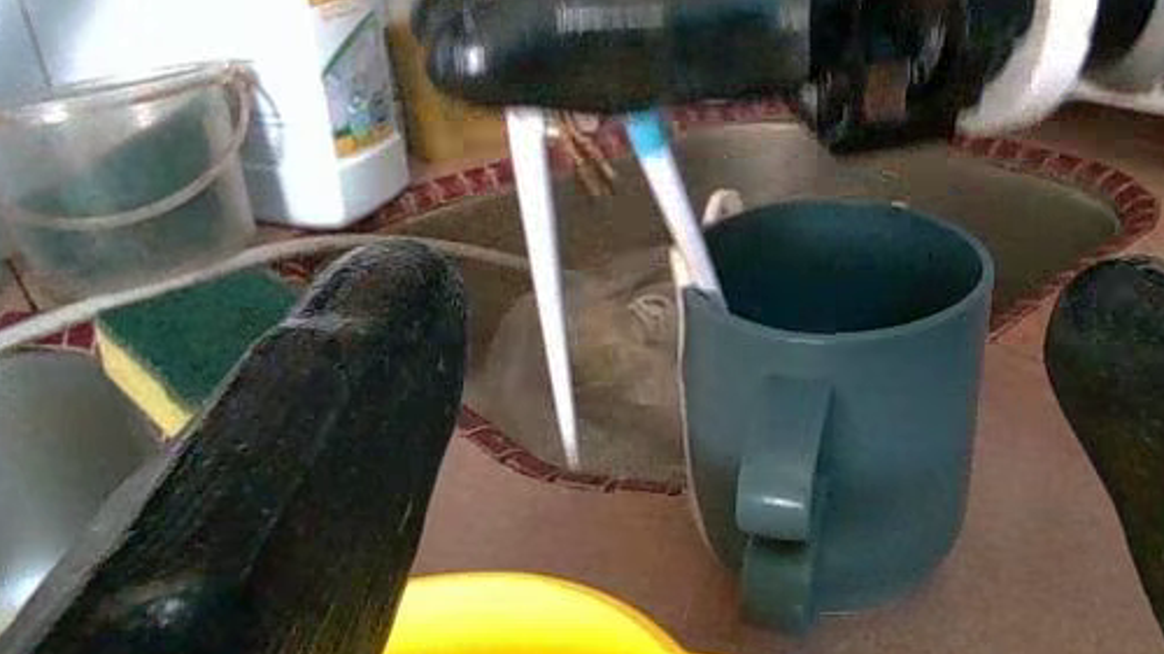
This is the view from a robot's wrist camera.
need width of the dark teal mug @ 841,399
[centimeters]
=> Approximately 7.4 cm.
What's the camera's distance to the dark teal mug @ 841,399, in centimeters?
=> Approximately 21.2 cm.
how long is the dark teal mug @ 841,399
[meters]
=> Approximately 0.112 m.
